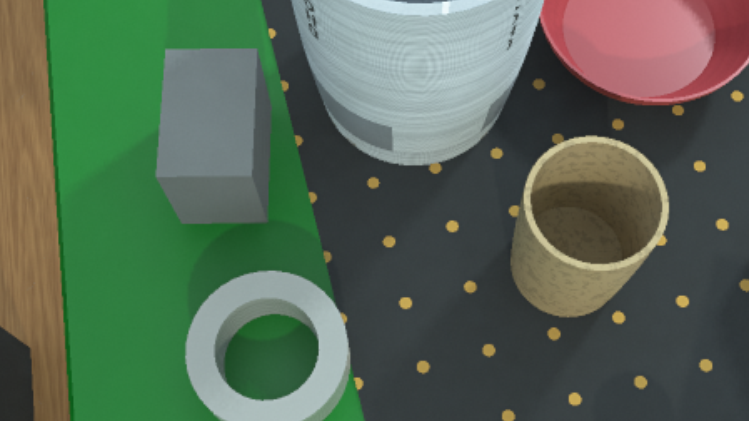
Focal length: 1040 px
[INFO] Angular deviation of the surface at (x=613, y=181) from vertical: 2°
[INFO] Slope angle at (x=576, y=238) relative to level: 0°
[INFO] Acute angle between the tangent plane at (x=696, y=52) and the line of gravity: 90°
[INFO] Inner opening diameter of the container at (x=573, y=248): 0.037 m
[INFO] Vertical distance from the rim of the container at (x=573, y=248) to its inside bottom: 0.047 m
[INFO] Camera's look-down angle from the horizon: 69°
